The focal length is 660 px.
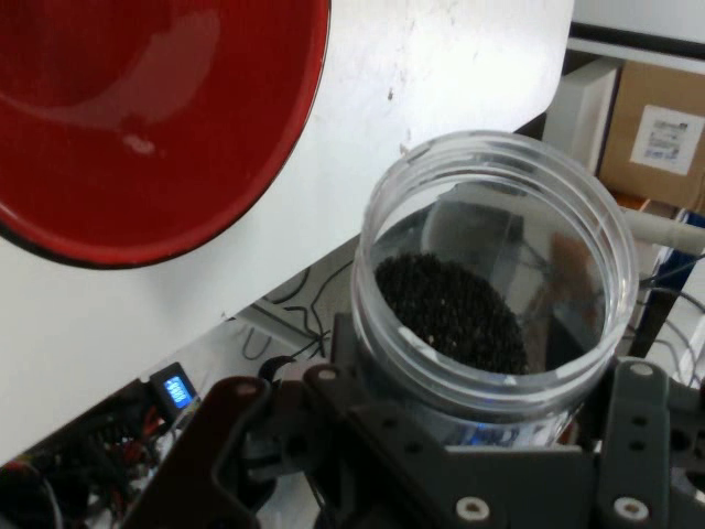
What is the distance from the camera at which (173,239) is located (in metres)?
0.231

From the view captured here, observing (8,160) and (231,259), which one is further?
(231,259)

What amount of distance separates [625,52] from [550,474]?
2.513 ft

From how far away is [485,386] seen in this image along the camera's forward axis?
14.2 cm

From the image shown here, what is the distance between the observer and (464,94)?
50.0cm

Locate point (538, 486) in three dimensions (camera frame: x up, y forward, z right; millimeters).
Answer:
(-36, 108, 30)

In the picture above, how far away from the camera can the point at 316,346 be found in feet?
2.384

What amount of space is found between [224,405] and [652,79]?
44.60 inches

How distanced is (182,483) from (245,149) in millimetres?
173

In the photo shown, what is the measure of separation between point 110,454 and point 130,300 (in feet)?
1.298

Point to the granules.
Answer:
(453, 315)

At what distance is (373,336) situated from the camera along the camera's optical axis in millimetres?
156

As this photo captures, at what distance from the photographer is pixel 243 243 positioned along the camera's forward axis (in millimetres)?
354

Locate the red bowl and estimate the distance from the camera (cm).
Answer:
[143, 120], 26.0 cm

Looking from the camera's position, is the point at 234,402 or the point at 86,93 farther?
the point at 86,93

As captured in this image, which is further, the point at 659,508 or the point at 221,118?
the point at 221,118

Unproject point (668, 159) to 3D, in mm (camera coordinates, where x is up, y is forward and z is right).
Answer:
(175, 1130, 528)

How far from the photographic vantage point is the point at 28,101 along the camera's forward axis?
0.232m

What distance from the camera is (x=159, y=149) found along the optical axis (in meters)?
0.257
